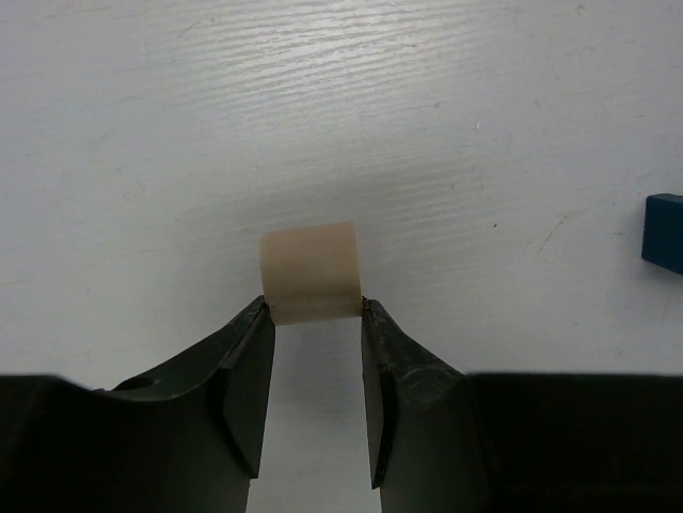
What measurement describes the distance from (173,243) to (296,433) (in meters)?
0.116

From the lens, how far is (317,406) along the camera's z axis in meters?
0.214

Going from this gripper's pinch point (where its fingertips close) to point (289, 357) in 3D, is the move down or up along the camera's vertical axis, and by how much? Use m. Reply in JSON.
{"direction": "down", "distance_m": 0.031}

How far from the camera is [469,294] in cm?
19.7

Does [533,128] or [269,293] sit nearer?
[269,293]

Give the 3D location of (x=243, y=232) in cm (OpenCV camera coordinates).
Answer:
(-4.0, -1.3, 18.7)

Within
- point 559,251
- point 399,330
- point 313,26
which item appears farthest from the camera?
point 559,251

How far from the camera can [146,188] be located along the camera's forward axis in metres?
0.181

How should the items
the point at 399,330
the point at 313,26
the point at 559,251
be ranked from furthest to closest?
the point at 559,251, the point at 313,26, the point at 399,330

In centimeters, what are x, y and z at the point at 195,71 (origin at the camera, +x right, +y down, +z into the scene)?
(-5.5, -7.6, 16.7)

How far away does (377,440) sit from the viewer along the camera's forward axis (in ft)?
0.320

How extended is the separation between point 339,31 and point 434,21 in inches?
1.47

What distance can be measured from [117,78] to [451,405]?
183 millimetres

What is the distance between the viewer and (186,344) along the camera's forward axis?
0.667ft

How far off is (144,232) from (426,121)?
0.132 metres

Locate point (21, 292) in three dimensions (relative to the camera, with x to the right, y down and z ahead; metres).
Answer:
(-0.147, 0.015, 0.195)

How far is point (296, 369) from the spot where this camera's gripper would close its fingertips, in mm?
70

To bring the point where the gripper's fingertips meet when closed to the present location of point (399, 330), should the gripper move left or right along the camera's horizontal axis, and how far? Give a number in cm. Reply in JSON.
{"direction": "right", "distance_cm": 2.3}

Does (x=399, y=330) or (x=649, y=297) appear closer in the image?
(x=399, y=330)

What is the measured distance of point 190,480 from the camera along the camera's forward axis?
67 mm

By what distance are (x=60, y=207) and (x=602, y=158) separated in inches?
9.35

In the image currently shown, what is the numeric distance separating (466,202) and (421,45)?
2.64 inches

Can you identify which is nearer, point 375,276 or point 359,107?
point 359,107

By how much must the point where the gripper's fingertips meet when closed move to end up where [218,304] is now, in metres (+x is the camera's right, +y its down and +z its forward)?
(-0.049, 0.004, 0.048)

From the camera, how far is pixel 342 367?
8.17 inches

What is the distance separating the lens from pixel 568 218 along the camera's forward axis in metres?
0.186

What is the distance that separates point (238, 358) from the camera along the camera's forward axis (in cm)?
9.1
